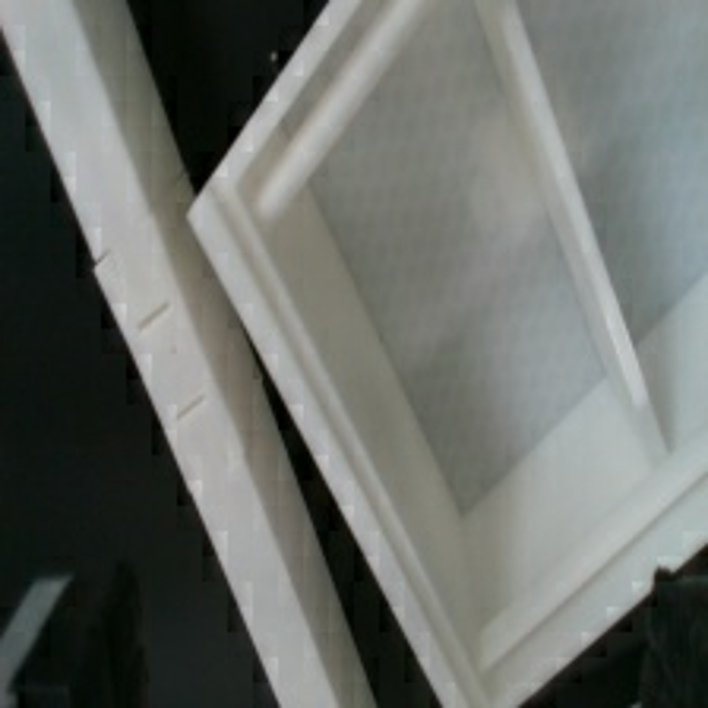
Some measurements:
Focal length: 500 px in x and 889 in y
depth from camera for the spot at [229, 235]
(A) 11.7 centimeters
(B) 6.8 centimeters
A

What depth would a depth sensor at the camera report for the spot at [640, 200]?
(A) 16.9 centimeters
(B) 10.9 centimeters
A

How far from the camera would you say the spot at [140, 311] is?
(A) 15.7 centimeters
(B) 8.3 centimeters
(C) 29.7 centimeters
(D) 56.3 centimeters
A

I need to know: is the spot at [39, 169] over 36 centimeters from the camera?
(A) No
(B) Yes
A

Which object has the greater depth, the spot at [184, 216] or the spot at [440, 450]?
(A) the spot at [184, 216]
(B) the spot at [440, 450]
B

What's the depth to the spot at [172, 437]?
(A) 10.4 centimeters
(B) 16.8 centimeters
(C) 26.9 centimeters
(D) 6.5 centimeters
B

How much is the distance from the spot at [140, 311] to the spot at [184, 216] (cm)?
2.2 centimeters.

